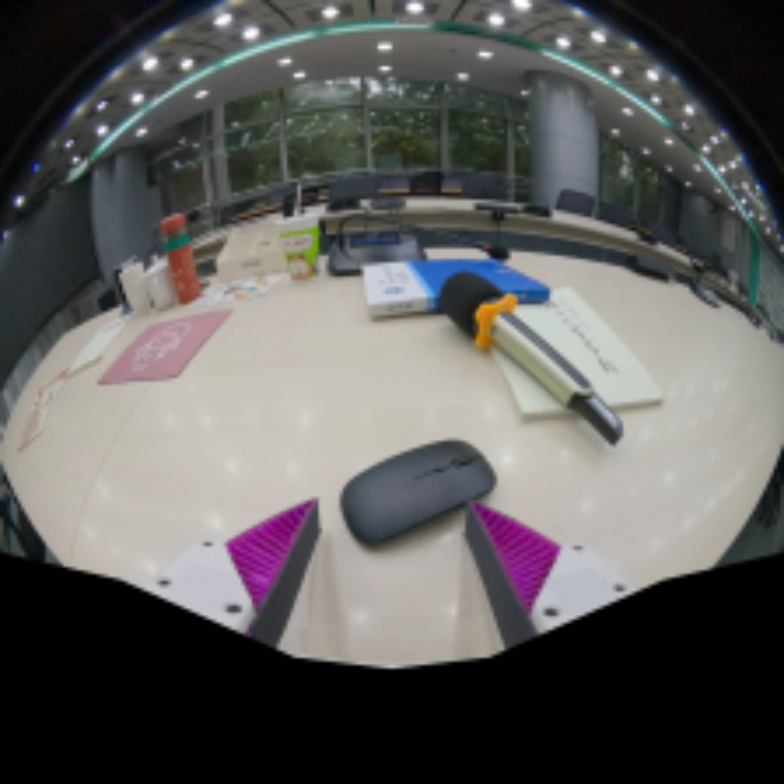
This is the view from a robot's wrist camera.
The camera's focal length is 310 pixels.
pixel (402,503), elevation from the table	1.9 cm
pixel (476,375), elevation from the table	0.0 cm
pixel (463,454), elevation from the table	2.0 cm
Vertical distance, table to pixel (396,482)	2.1 cm
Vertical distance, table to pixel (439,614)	0.0 cm
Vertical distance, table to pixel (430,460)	2.1 cm
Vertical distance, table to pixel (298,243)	8.6 cm
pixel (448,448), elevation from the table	2.0 cm
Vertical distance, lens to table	19.8 cm
